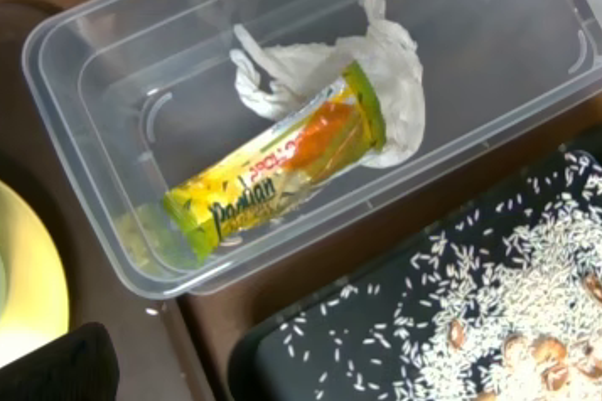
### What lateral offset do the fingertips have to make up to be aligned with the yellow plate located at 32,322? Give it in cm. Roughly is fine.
left by 19

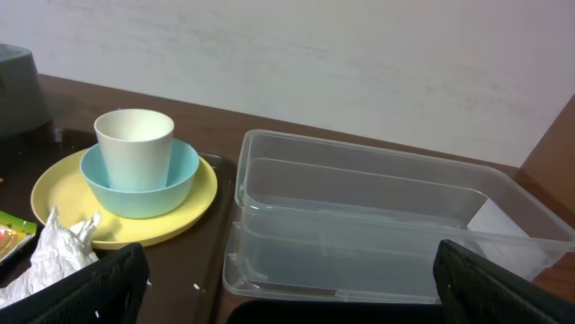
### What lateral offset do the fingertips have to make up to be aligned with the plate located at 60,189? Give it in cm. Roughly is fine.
left by 25

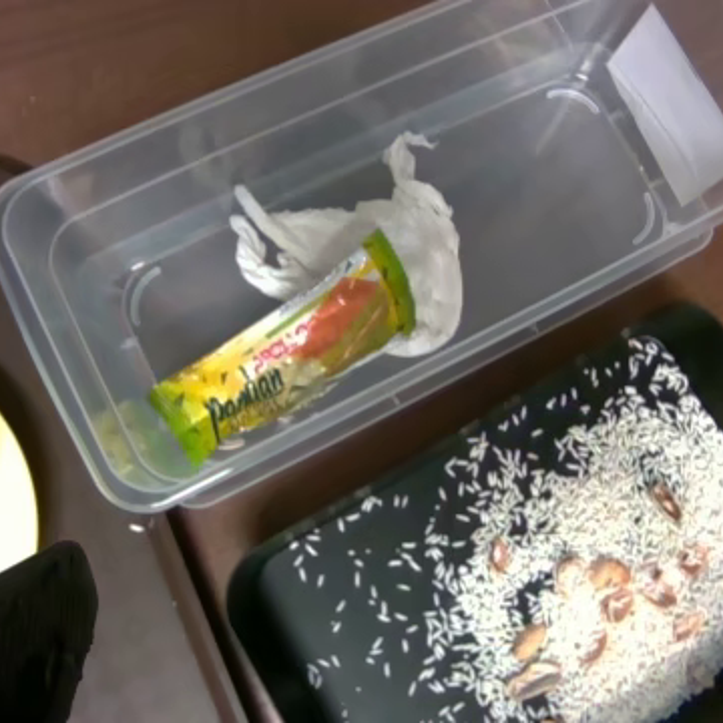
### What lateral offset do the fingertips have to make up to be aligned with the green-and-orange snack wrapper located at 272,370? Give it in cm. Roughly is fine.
left by 6

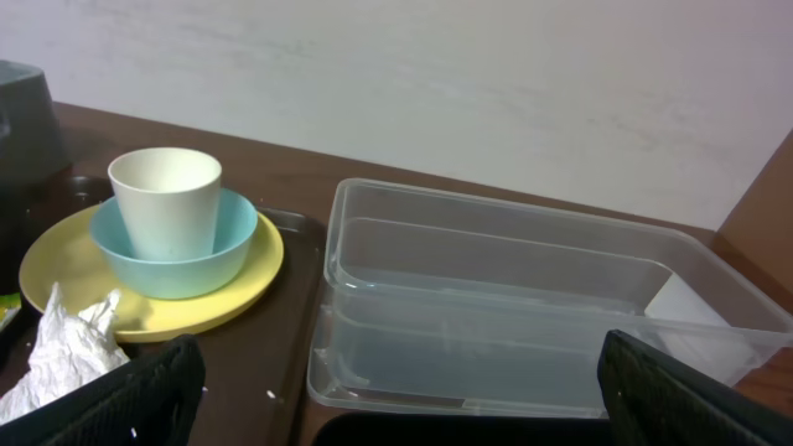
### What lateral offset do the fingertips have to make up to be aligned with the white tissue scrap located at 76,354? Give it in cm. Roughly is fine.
left by 17

